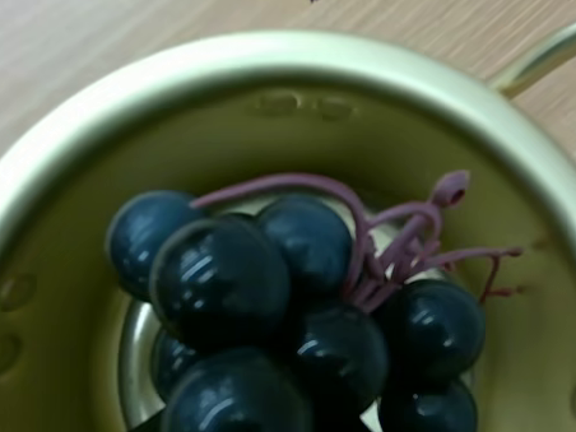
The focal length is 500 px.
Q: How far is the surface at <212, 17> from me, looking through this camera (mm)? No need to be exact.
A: roughly 187 millimeters
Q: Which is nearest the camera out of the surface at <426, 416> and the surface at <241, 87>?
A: the surface at <426, 416>
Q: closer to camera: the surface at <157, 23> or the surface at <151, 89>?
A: the surface at <151, 89>
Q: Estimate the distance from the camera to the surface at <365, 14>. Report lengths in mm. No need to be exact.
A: roughly 185 millimeters
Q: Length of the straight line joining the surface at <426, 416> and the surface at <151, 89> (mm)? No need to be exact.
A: roughly 87 millimeters
